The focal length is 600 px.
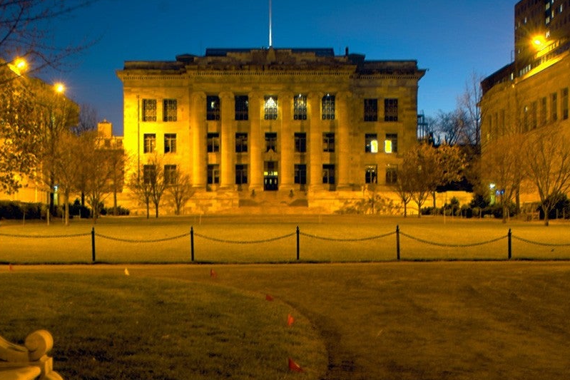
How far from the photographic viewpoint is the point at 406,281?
48.5 feet

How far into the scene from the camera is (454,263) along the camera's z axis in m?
19.4

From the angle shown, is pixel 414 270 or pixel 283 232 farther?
pixel 283 232

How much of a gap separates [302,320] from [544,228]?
31.0 metres

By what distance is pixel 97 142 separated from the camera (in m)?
52.0

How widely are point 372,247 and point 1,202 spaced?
32.2 metres

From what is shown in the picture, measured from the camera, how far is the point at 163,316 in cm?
953

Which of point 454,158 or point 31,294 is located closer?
point 31,294

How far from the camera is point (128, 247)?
2427cm

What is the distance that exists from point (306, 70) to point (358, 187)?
1668 centimetres

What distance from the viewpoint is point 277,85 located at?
78.9 meters

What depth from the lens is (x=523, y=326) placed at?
10351mm

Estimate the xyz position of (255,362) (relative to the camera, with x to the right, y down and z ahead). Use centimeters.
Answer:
(-37, 210, 737)

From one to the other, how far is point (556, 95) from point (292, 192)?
31142 millimetres

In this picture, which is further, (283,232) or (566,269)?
(283,232)

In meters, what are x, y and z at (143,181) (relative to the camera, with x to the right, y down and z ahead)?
(-14.00, -0.85, 59.04)

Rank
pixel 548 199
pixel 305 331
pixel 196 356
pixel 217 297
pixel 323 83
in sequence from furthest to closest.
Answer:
pixel 323 83 → pixel 548 199 → pixel 217 297 → pixel 305 331 → pixel 196 356

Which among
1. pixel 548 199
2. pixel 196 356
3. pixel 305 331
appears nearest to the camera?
pixel 196 356

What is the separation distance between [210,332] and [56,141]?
37063 millimetres

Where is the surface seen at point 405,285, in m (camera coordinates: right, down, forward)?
(2.79, 2.21, 14.22)

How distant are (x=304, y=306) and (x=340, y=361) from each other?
400cm

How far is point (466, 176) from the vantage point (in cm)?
6236

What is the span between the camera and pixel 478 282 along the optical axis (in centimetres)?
1472
